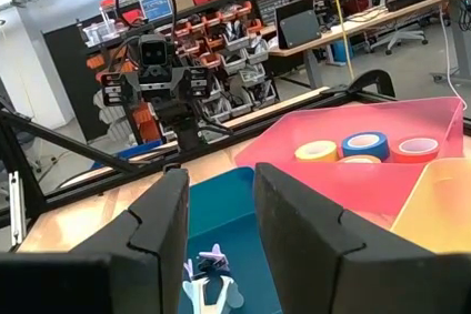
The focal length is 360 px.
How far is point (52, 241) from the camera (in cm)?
63.1
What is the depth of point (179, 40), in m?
2.421
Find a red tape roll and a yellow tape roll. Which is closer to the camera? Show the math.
Red tape roll: pixel (417, 149), depth ≈ 45.6 cm
Yellow tape roll: pixel (320, 151), depth ≈ 54.5 cm
Depths: 45.6 < 54.5
Answer: red tape roll
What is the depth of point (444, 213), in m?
0.339
